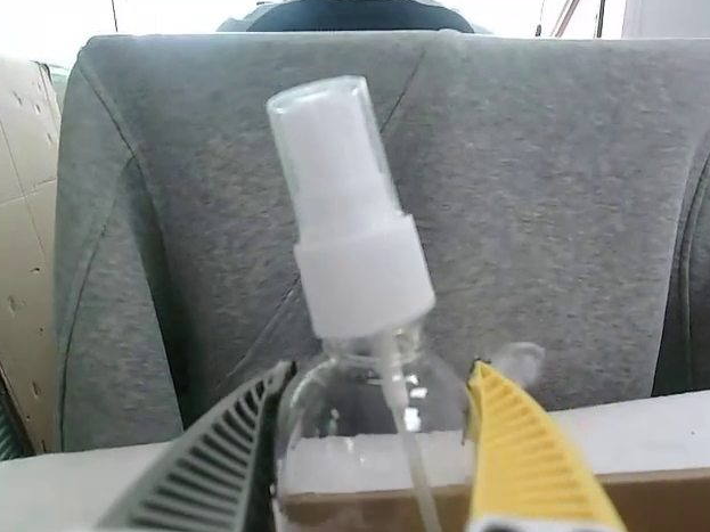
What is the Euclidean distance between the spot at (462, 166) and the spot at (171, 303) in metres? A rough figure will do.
As the crow flies, the spot at (462, 166) to the spot at (171, 303) is 0.20m.
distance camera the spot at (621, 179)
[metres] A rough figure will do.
The spot at (621, 179) is at a depth of 0.29m.
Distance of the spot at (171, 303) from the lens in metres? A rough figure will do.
From the viewpoint of this photo, the spot at (171, 303) is 0.33m away.
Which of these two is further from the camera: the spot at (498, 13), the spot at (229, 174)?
Ranking the spot at (498, 13) and the spot at (229, 174) by depth, the farther comes out as the spot at (498, 13).
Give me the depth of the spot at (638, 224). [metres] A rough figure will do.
The distance from the camera to the spot at (638, 224) comes out to 0.29m.
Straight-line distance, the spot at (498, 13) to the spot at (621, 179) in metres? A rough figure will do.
The vector from the spot at (498, 13) to the spot at (621, 179) has a length of 2.15m.
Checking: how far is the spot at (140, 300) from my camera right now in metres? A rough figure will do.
The depth of the spot at (140, 300) is 0.30m.
